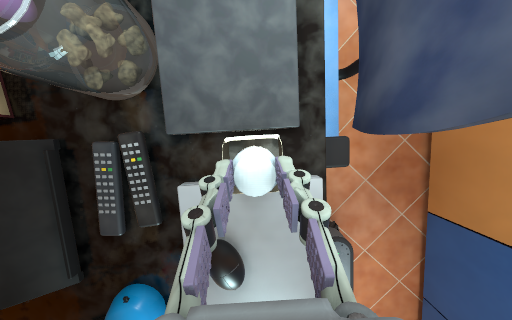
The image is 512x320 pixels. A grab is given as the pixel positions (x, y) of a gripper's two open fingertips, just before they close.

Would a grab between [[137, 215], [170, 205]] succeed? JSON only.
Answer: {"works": false, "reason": "off_balance"}

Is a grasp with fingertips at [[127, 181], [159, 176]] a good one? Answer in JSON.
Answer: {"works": true}

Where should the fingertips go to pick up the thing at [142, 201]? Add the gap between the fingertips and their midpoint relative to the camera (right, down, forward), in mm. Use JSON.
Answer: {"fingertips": [[126, 182], [160, 174]], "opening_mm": 72, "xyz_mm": [-225, 37, 363]}

